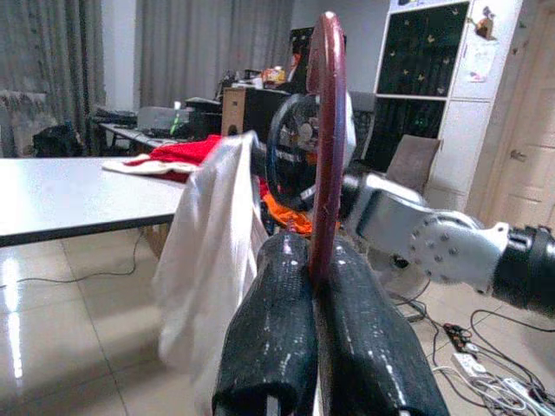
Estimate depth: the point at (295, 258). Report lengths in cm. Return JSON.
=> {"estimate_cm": 7.4}
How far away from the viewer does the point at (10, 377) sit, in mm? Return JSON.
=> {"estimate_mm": 1088}
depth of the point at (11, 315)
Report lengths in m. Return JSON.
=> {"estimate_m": 1.344}
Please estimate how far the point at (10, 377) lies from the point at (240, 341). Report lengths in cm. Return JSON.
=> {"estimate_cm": 141.4}
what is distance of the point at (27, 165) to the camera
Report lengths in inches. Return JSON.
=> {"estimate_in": 40.7}
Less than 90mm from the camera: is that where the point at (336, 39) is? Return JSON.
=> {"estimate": true}
